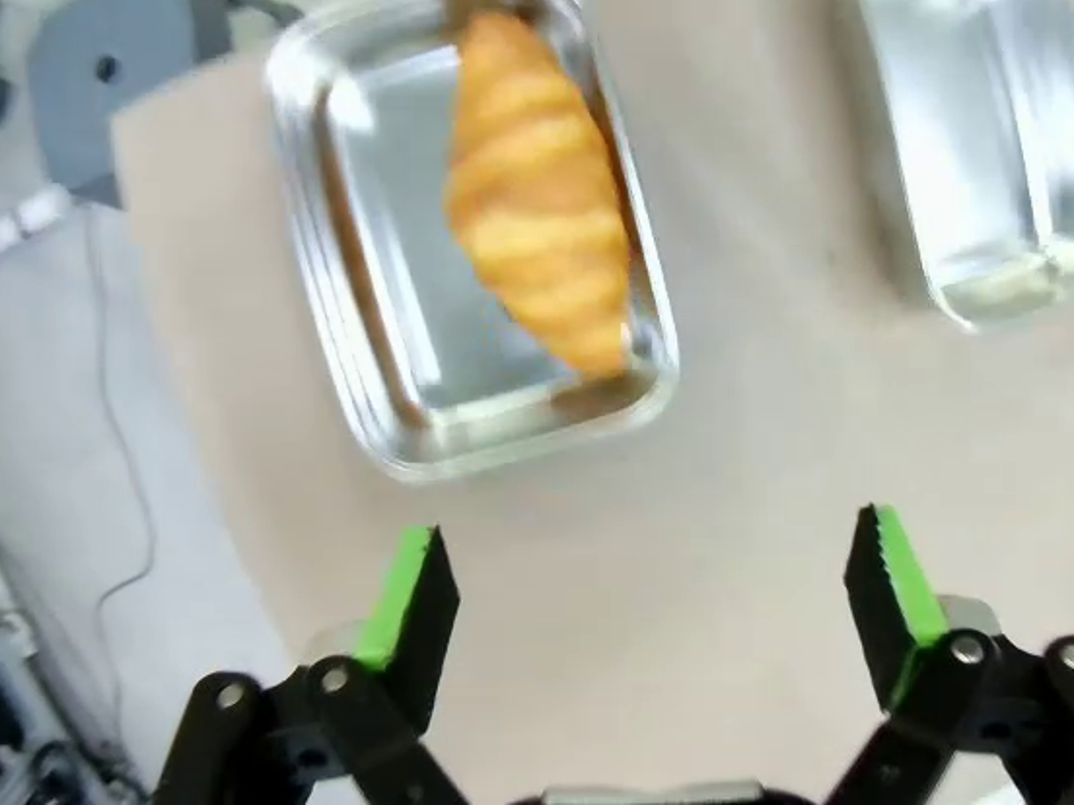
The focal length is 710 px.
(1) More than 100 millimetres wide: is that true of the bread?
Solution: no
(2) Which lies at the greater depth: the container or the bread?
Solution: the container
